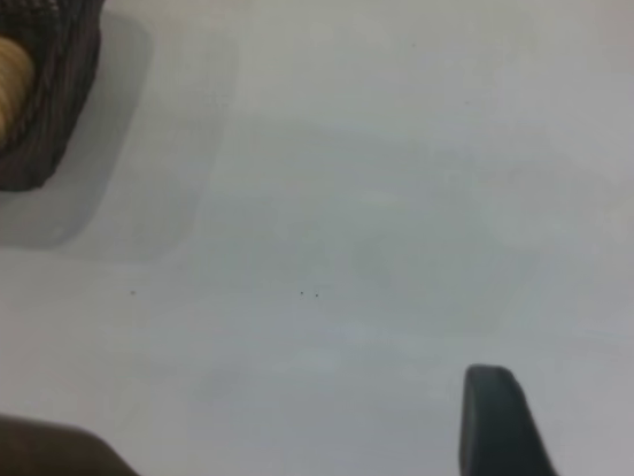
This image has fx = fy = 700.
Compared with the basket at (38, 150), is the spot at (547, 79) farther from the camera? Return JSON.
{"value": true}
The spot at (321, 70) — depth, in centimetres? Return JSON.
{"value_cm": 53.3}
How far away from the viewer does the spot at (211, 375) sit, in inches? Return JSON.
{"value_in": 16.7}
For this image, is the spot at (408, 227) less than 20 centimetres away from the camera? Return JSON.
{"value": false}
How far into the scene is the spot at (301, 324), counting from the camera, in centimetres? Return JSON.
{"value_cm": 44.0}
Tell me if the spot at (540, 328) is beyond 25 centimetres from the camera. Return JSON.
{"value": true}
